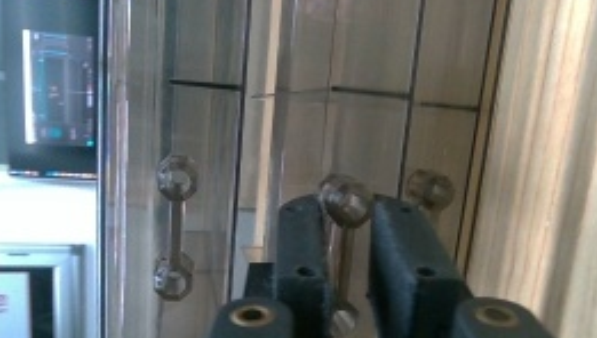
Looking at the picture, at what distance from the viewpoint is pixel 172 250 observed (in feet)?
0.412

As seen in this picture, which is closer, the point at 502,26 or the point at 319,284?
the point at 319,284

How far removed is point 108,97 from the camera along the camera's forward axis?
0.123 metres

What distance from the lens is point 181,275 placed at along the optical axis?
122 millimetres

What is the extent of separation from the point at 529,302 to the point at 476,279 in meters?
0.023

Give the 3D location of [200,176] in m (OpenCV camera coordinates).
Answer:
(-0.025, 0.002, 0.128)

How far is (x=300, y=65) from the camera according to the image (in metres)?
0.131

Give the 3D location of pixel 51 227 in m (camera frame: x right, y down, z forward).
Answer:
(-0.739, 0.176, 1.466)

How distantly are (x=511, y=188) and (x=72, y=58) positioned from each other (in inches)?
69.82

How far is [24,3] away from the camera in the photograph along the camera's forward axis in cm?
164.4

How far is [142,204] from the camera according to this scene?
12.6 cm

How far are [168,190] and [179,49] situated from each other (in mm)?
35

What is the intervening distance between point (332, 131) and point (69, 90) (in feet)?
5.707

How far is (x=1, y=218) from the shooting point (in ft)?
4.783

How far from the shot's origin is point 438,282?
0.242ft

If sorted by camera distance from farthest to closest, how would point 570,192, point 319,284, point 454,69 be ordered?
point 454,69 > point 570,192 > point 319,284
